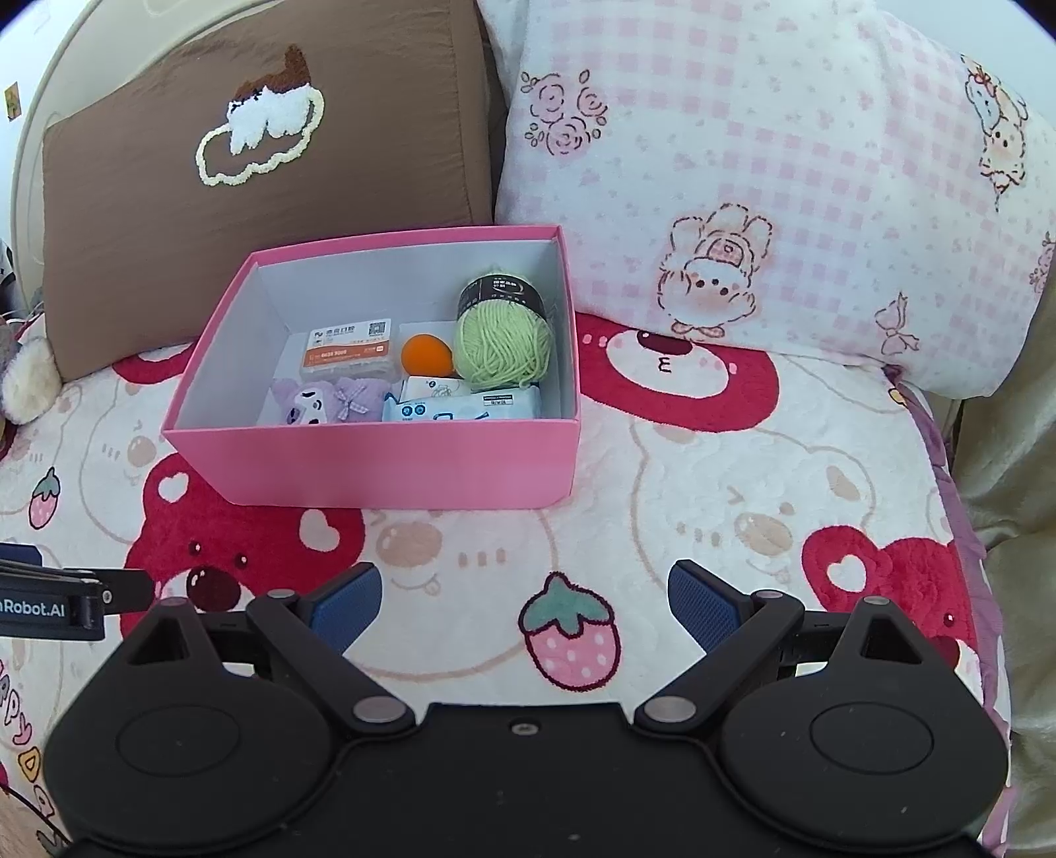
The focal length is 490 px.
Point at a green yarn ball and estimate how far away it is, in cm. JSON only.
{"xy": [503, 344], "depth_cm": 35.1}
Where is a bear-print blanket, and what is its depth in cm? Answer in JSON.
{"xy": [800, 478], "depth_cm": 36.3}
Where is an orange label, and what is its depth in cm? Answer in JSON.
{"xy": [321, 356], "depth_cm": 40.4}
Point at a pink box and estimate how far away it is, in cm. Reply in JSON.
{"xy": [408, 278], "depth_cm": 41.8}
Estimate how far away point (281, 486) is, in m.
0.330
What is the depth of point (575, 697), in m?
0.285
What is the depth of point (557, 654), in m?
0.301
